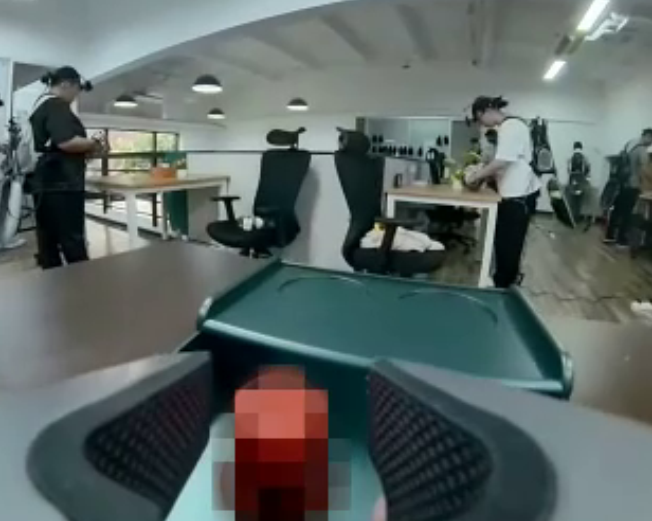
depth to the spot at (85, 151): 1.552 metres
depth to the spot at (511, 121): 2.104 metres
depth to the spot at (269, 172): 2.266 metres
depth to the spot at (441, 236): 3.835 metres
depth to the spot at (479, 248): 3.479 metres
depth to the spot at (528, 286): 2.598 metres
